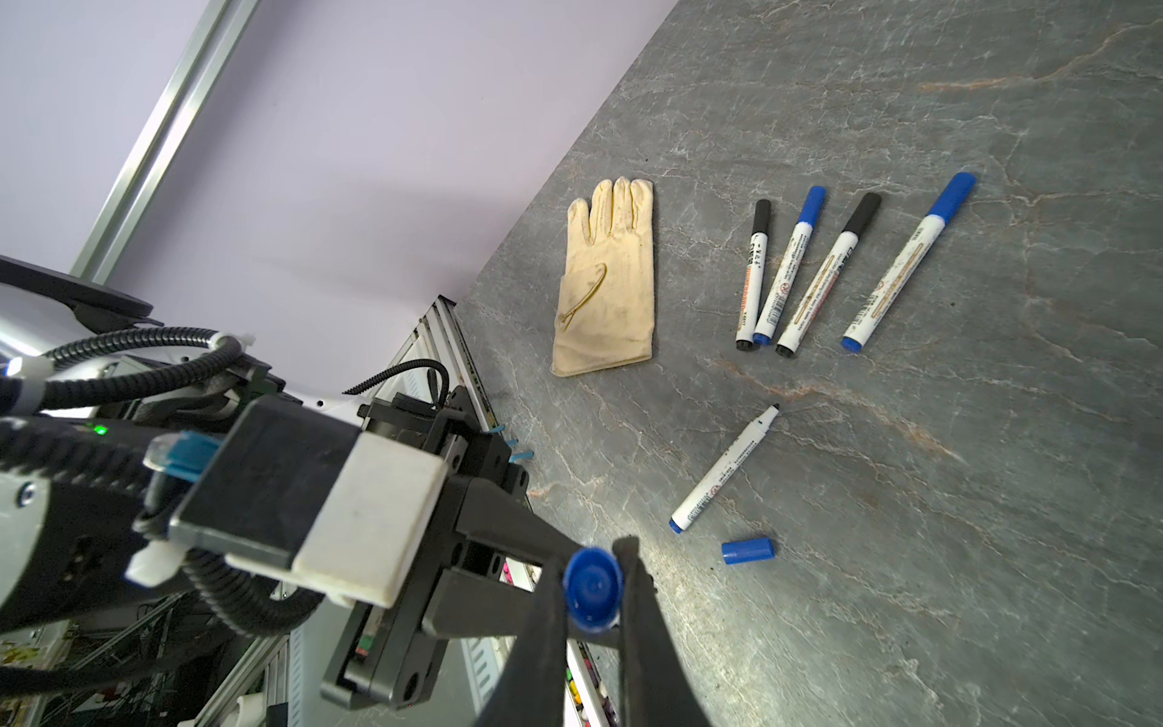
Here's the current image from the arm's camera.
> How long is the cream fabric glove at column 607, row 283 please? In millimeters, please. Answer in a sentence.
Tip to tip, the cream fabric glove at column 607, row 283 measures about 234 millimeters.
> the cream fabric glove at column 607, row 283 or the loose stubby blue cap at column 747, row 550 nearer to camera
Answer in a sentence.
Out of the cream fabric glove at column 607, row 283 and the loose stubby blue cap at column 747, row 550, closest to the camera is the loose stubby blue cap.
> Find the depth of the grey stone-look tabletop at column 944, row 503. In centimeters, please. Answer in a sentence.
From where the picture was taken, the grey stone-look tabletop at column 944, row 503 is about 24.3 centimeters away.
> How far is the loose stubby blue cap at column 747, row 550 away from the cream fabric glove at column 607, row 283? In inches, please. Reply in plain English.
Straight-line distance, the loose stubby blue cap at column 747, row 550 to the cream fabric glove at column 607, row 283: 11.5 inches.
